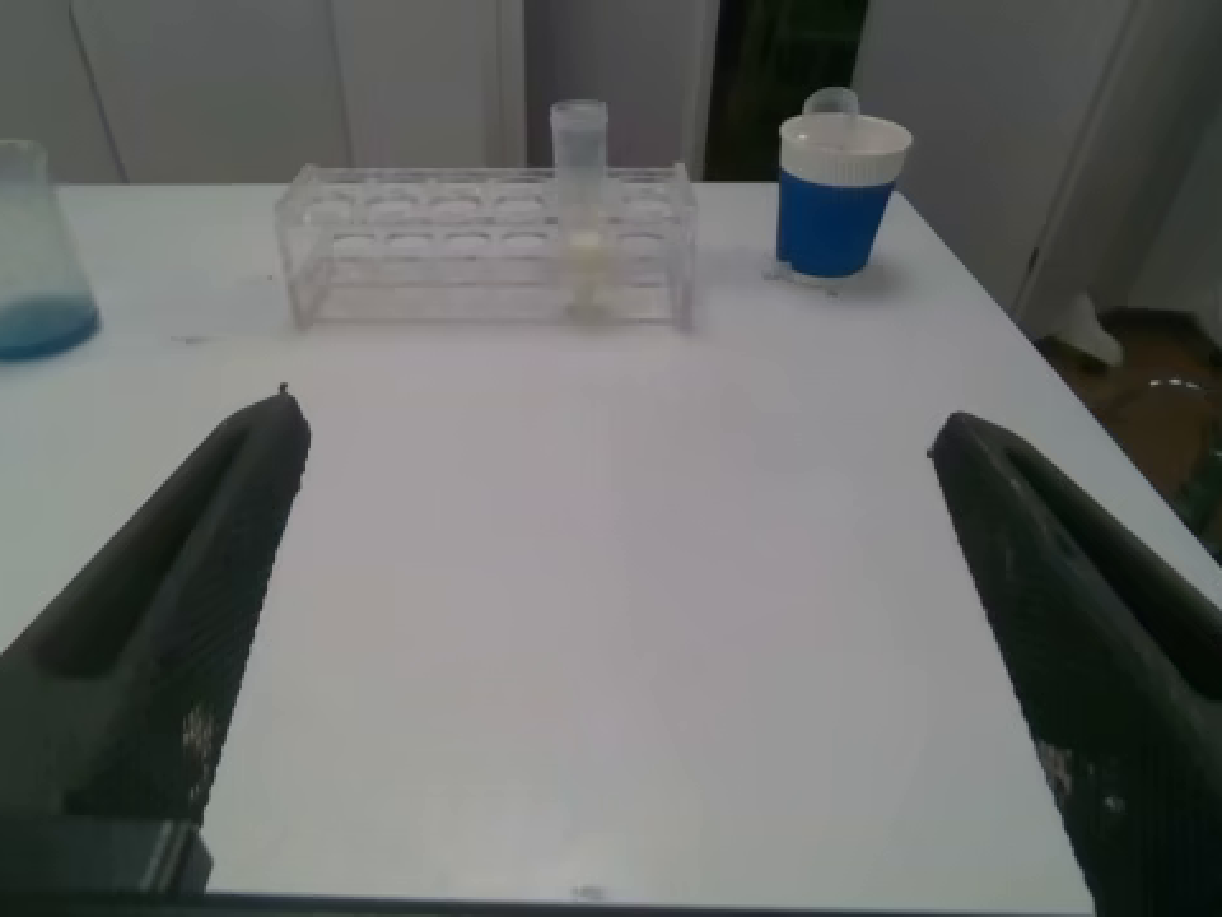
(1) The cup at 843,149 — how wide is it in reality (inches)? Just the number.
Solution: 3
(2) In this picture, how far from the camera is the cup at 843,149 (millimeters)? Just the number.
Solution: 501
